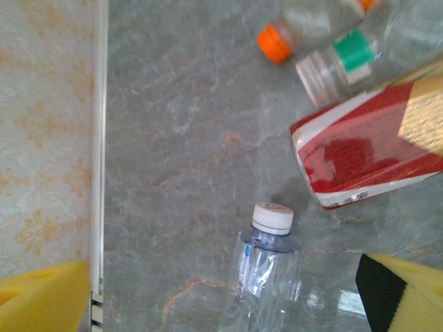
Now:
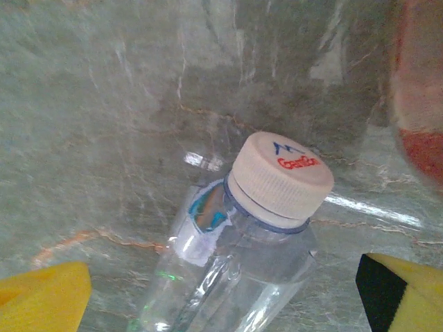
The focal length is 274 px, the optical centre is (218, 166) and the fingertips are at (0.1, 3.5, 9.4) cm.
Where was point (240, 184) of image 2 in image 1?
[255, 219]
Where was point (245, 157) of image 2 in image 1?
[255, 209]
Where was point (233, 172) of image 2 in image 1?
[253, 217]
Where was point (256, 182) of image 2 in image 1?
[259, 216]
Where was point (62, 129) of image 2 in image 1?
[186, 220]
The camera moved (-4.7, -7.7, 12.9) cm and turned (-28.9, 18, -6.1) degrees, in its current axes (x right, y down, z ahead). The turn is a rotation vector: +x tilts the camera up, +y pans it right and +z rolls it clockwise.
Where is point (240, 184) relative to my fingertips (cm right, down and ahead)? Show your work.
In image 1: (255, 219)
Lens distortion: small
With the camera's turn undone = (255, 219) rotated by (28.9, -18, 6.1) degrees = (168, 75)
Parallax in y = 75 - 184 = -109 px
Pixels from centre = 75 - 166 = -91 px
Depth = (focal length * move down - pixels from centre * move ahead) / parallax = (274 * (-7.7) - (-91) * 12.9) / (-109) = (-2109.8 - (-1173.9)) / (-109) = -935.9 / (-109) = 8.6 cm
Right of the camera = (x - centre x) * depth / focal length = (240 - 218) * 8.6 / 274 = 0.7 cm
Down from the camera = (y - centre y) * depth / focal length = (184 - 166) * 8.6 / 274 = 0.6 cm
From the fingertips = (right, down, depth) - fingertips = (0.7, 0.6, 8.6) - (0.1, 3.5, 9.4) = (0.6, -2.9, -0.8) cm
Would the fingertips close on that exact spot? no
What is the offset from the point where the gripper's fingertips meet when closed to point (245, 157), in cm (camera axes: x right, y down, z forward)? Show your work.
In image 1: (255, 209)
Lens distortion: small
With the camera's turn undone = (255, 209) rotated by (28.9, -18, 6.1) degrees = (169, 64)
Parallax in y = 64 - 157 = -93 px
Pixels from centre = 64 - 166 = -102 px
Depth = (focal length * move down - pixels from centre * move ahead) / parallax = (274 * (-7.7) - (-102) * 12.9) / (-93) = (-2109.8 - (-1315.8)) / (-93) = -794 / (-93) = 8.5 cm
Right of the camera = (x - centre x) * depth / focal length = (245 - 218) * 8.5 / 274 = 0.8 cm
Down from the camera = (y - centre y) * depth / focal length = (157 - 166) * 8.5 / 274 = -0.3 cm
From the fingertips = (right, down, depth) - fingertips = (0.8, -0.3, 8.5) - (0.1, 3.5, 9.4) = (0.7, -3.8, -0.9) cm
Would the fingertips close on that exact spot? no
